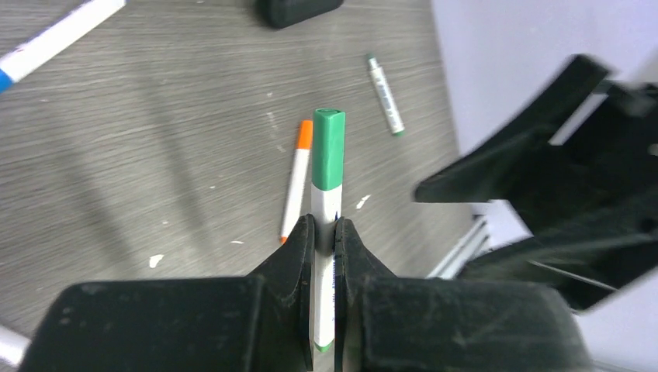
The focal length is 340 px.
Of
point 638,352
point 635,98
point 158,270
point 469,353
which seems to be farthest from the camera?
point 638,352

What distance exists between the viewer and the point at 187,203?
25.4cm

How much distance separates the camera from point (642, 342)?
1.786 ft

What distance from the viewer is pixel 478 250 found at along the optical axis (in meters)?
0.63

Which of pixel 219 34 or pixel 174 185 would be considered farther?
pixel 219 34

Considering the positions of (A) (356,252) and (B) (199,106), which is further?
(B) (199,106)

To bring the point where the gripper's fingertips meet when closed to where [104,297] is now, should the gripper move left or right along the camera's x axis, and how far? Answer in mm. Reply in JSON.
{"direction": "left", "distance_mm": 20}

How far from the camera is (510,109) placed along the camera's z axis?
0.55 metres

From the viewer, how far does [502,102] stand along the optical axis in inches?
21.67

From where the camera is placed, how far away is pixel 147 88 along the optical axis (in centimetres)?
23.7

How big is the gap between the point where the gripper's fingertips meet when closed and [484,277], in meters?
0.09

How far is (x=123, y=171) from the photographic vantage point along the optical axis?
0.22 metres

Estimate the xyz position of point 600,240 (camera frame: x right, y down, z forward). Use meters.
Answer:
(0.121, 0.023, 0.148)

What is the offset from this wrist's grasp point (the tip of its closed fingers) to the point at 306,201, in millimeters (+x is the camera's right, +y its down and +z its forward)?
(-20, -4, 188)

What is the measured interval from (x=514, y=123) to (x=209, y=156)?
0.712 ft

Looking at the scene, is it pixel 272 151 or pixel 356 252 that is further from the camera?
pixel 272 151

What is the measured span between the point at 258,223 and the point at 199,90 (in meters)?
0.12

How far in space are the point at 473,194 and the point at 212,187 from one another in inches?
7.65

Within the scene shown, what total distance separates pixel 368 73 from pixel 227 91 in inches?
7.88

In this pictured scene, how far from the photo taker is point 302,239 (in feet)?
0.37

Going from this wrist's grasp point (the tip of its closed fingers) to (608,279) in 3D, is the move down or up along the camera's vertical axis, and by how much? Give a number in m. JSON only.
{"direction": "down", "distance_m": 0.028}

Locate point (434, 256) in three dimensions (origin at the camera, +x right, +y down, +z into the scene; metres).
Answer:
(0.163, 0.104, 0.513)

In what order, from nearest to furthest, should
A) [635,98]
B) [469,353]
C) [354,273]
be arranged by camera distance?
[469,353], [354,273], [635,98]

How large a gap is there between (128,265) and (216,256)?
6.3 cm

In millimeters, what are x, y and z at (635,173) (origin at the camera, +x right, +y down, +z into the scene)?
(154, -7, 166)

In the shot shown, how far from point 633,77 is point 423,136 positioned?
282mm

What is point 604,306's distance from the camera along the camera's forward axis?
56.3cm
